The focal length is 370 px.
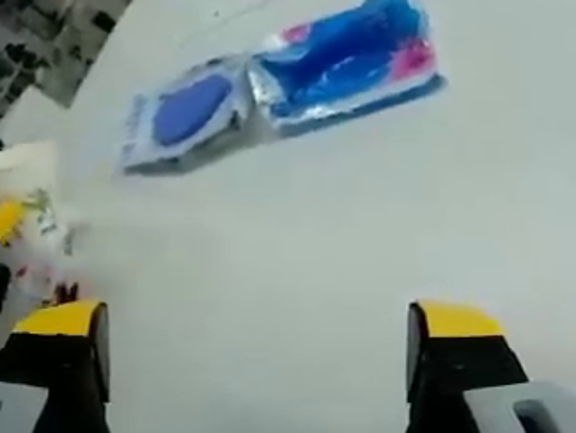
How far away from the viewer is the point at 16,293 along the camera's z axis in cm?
49.2

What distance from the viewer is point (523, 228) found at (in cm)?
15.2

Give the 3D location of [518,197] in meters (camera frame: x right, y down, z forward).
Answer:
(0.113, -0.003, 0.158)

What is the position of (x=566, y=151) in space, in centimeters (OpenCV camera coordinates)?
(14.0, -2.3, 14.8)

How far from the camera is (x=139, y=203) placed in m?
0.358

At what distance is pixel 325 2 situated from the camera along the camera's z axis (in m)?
0.309

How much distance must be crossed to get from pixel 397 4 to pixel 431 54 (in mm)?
38

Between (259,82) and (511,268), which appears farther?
(259,82)

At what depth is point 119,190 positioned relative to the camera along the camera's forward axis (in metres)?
0.398

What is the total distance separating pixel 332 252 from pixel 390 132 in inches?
3.15

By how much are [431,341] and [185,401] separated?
0.195 m

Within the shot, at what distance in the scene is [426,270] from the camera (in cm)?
17.6

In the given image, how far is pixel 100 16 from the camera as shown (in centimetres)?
385.0

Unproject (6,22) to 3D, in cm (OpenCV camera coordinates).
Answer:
(-392.0, -250.9, 356.6)

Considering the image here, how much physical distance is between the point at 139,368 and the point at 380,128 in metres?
0.249

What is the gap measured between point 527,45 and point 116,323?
14.90 inches

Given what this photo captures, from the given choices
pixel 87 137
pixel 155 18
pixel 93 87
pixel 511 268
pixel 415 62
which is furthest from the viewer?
pixel 93 87

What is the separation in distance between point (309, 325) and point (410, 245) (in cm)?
6.9

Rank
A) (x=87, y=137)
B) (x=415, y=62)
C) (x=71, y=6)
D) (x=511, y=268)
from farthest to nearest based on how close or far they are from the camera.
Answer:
(x=71, y=6)
(x=87, y=137)
(x=415, y=62)
(x=511, y=268)

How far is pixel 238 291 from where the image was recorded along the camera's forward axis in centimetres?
24.1

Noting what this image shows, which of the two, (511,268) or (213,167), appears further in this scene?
(213,167)

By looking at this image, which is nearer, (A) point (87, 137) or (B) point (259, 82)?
(B) point (259, 82)

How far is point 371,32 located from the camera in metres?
0.225
